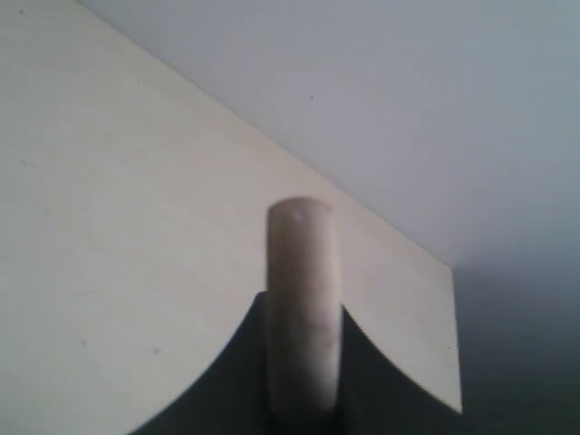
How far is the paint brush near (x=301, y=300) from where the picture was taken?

about 0.07 metres

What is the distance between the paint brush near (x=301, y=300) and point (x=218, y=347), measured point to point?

about 0.32 metres

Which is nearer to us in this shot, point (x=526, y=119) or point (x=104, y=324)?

point (x=104, y=324)

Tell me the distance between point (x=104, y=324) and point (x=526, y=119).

about 0.44 metres

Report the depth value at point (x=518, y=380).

about 0.84 metres

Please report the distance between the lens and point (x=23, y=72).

about 0.39 metres

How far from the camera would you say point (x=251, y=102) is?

about 0.51 metres

